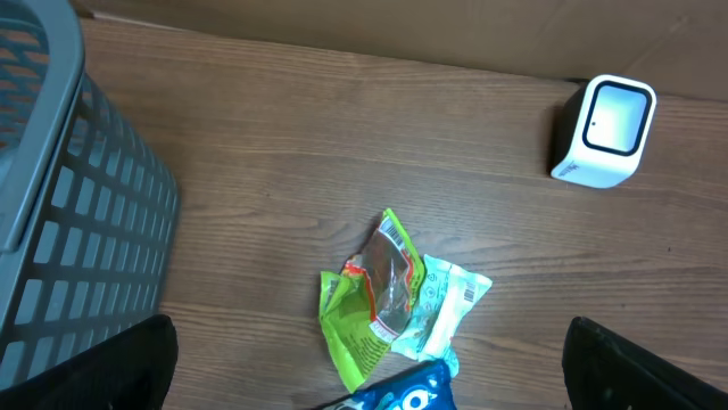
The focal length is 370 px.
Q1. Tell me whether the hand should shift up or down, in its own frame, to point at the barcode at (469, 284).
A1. Down.

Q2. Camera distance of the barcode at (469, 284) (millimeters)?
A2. 441 mm.

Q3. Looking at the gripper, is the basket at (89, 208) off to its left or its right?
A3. Left.

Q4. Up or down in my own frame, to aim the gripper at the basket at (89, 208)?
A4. Down.

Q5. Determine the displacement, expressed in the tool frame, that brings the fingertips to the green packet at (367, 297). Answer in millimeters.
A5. 2 mm to the right, 198 mm down, 252 mm forward.

